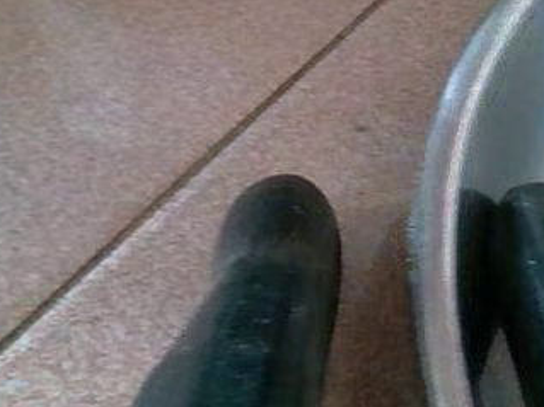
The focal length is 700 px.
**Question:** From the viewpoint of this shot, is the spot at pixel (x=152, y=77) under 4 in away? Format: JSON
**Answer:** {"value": false}

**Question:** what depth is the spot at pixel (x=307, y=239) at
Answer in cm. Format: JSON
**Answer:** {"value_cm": 8.5}

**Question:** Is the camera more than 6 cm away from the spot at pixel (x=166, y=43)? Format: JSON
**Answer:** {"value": true}

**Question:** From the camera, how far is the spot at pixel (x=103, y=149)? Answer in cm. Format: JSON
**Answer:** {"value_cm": 12.8}

